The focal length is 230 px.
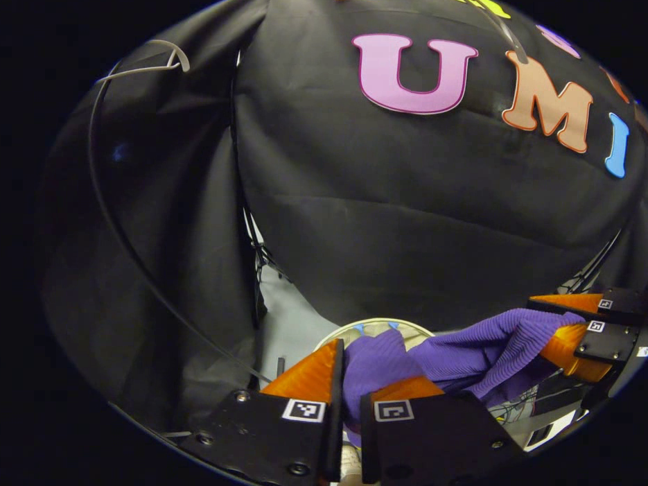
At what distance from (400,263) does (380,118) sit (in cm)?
45.2

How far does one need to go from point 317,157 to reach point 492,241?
1.782 feet

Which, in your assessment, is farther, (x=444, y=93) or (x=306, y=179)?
(x=306, y=179)

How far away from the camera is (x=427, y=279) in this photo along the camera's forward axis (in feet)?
2.043

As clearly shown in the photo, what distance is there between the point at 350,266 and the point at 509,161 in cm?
56.8

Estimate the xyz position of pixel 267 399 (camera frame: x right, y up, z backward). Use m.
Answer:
(-0.026, -0.071, -0.066)

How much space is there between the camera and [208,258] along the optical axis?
21.59 inches

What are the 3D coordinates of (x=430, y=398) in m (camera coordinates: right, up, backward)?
(0.040, -0.074, -0.062)

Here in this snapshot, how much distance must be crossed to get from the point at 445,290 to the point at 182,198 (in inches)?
32.03

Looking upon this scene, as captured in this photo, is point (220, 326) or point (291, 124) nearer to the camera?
point (291, 124)

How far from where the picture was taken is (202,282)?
1.756 feet

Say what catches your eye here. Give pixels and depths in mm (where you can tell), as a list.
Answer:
- hamper (375, 326)
- garment (466, 352): 122 mm

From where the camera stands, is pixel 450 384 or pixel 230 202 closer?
pixel 450 384

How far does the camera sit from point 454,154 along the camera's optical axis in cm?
40.7

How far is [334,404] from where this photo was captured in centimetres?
7.0

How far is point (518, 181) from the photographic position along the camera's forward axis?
0.372 metres

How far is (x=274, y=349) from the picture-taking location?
0.809 metres

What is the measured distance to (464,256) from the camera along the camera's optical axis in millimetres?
541
